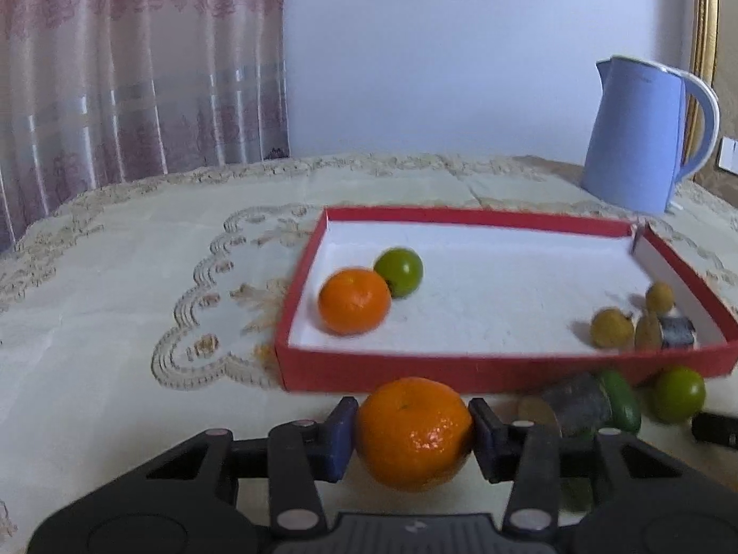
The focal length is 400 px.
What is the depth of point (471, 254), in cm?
33.8
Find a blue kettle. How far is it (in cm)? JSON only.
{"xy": [634, 155], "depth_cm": 47.4}
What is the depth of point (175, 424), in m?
0.177
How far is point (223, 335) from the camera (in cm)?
23.9
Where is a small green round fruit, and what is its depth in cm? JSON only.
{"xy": [400, 266], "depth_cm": 26.5}
